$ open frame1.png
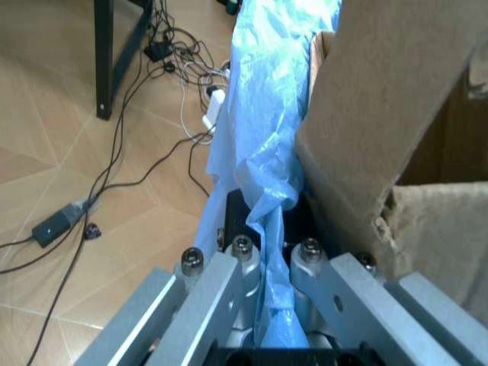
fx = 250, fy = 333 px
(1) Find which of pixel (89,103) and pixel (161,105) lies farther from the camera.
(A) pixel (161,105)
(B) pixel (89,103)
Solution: (A)
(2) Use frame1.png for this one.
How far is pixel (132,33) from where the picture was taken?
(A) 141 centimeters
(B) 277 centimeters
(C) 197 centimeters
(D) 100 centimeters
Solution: (A)
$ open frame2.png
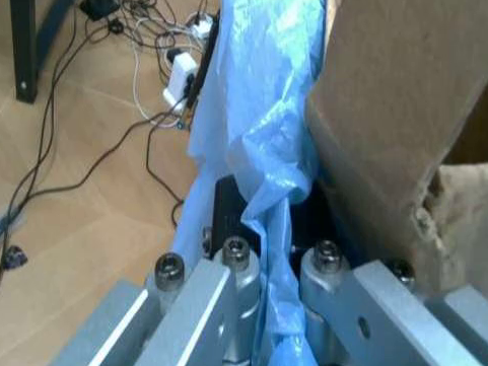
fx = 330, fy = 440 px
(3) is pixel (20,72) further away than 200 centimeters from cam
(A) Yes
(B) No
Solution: (B)
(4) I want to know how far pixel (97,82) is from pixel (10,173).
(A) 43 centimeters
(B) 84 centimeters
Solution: (A)
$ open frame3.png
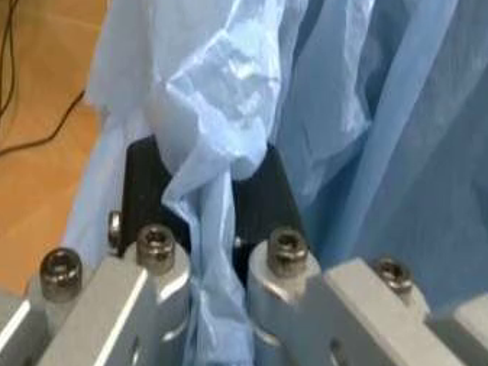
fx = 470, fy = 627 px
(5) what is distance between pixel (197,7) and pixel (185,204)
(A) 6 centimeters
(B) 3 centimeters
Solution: (B)
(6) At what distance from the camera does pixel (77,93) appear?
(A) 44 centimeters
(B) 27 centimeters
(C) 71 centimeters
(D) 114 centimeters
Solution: (D)
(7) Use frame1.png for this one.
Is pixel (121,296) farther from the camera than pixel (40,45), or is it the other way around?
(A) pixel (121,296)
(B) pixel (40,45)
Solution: (B)
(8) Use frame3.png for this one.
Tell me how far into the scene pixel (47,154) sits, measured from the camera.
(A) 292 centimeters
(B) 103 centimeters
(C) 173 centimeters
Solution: (B)
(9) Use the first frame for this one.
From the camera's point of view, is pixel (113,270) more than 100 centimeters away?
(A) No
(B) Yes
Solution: (A)
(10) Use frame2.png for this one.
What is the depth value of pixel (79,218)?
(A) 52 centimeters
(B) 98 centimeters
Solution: (B)
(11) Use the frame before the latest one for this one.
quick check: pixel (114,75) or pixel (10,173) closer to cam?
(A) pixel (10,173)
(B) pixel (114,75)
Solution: (A)
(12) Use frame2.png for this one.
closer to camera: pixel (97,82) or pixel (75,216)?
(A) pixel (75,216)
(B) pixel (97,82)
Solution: (A)
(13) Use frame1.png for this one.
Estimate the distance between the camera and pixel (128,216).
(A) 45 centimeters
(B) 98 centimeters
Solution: (B)
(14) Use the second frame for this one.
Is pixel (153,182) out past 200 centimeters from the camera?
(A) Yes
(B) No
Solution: (B)
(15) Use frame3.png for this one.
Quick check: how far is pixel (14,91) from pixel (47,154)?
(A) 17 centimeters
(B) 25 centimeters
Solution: (A)
